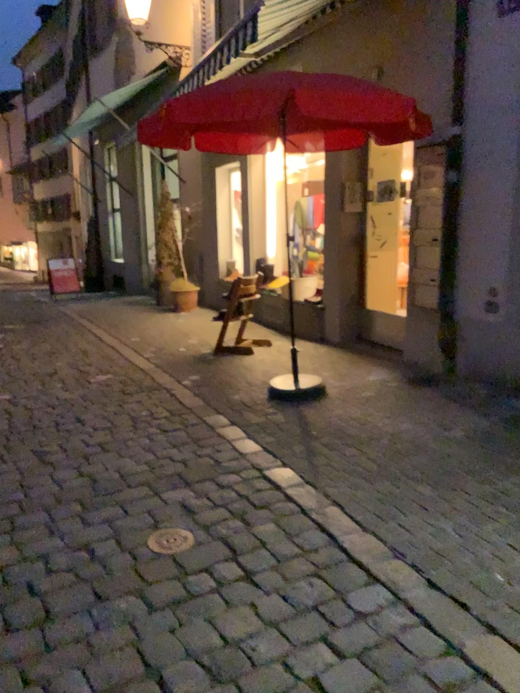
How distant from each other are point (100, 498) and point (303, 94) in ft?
7.70

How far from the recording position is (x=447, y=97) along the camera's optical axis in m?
4.14

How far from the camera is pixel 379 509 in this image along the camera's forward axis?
8.39 ft

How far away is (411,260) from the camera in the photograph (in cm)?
456

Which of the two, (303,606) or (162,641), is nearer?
(162,641)

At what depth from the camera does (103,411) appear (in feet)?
13.2

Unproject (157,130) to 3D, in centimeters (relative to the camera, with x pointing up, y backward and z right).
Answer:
(133, -366, -65)

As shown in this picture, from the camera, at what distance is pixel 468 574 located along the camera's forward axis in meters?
2.08

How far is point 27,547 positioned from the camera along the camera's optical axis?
90.9 inches

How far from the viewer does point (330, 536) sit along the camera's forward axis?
2377 millimetres

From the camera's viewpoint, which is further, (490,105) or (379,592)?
(490,105)

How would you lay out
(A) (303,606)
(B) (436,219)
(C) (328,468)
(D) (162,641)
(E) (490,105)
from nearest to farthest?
1. (D) (162,641)
2. (A) (303,606)
3. (C) (328,468)
4. (E) (490,105)
5. (B) (436,219)

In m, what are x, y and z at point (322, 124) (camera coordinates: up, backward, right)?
(1.18, -3.17, 0.35)

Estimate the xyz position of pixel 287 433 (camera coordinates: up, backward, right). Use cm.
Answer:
(-57, -349, 17)

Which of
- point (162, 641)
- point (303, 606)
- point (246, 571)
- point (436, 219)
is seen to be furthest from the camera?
point (436, 219)

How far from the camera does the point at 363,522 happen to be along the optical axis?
246 cm

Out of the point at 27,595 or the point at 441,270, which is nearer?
the point at 27,595

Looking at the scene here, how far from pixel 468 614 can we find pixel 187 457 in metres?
1.74

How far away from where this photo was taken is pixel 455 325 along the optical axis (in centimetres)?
433

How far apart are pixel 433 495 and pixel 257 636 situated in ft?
3.83

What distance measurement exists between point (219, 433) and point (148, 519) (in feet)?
3.54

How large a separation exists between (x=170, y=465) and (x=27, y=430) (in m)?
1.12

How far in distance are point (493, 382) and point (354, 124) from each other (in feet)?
6.57
